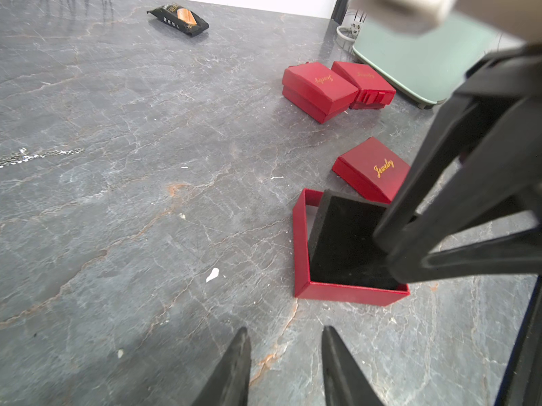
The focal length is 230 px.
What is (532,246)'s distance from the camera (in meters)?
0.09

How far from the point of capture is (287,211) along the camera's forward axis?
0.22m

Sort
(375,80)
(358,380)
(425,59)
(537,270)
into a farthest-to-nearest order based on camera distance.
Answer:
1. (425,59)
2. (375,80)
3. (537,270)
4. (358,380)

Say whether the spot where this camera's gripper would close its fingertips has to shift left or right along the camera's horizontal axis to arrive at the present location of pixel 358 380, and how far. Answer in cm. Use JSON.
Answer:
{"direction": "right", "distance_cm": 1.9}

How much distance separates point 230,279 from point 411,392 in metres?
0.15

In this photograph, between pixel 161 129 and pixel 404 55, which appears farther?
pixel 404 55

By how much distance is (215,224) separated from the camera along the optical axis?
197mm

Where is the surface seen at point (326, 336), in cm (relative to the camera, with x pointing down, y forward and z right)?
(4.8, 8.5, 2.1)

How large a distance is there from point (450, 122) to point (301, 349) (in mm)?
156

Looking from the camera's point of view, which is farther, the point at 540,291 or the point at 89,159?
the point at 540,291

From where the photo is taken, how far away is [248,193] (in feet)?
0.73

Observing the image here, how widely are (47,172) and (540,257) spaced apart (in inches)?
11.92

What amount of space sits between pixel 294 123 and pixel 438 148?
0.22m

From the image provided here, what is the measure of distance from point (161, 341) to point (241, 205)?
0.368 feet

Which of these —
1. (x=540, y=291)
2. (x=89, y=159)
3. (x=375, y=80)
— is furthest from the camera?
(x=375, y=80)

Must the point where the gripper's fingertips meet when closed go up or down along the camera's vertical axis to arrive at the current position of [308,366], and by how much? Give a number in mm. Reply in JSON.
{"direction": "down", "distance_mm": 51}

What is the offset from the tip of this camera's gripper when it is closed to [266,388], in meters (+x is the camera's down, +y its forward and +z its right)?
(0.055, 0.044, -0.009)

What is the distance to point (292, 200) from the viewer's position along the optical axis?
23.1 cm

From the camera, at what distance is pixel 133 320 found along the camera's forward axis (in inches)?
5.73

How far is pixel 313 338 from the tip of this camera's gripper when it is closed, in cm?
8.1

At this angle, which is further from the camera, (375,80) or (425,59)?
(425,59)

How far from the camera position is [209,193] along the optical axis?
0.21 m

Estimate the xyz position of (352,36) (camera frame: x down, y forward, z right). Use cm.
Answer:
(-43.4, 62.3, 22.7)

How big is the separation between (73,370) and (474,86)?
244mm

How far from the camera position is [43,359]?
127 mm

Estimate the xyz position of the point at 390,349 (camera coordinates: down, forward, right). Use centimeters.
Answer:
(10.5, 16.7, 9.2)

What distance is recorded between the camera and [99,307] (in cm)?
14.5
